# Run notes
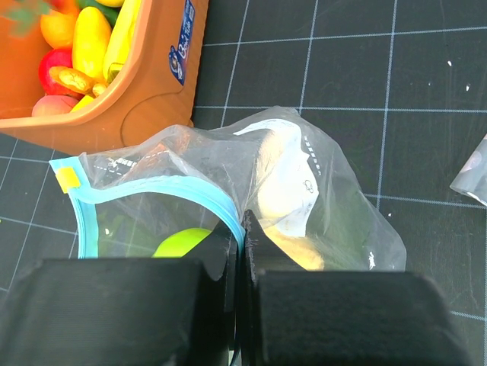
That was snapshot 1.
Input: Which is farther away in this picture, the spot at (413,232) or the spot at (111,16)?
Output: the spot at (111,16)
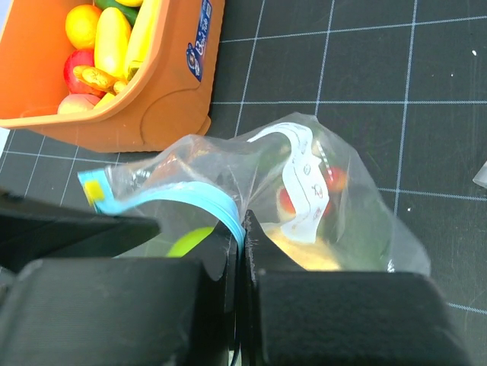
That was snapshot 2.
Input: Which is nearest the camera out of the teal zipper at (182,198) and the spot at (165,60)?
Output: the teal zipper at (182,198)
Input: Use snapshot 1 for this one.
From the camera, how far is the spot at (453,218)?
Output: 30.9 cm
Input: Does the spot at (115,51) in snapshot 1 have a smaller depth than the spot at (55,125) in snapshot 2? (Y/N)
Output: N
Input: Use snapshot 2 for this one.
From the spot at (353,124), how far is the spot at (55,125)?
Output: 34.3 cm
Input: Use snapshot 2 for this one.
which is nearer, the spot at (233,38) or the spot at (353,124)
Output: the spot at (353,124)
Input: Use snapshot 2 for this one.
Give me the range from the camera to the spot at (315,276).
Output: 3.3 cm
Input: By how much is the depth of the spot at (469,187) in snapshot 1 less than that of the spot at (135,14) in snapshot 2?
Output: 15.0 cm
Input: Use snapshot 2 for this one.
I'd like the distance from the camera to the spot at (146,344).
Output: 2.9 cm
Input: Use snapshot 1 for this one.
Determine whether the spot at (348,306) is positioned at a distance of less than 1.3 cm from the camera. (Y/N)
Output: N
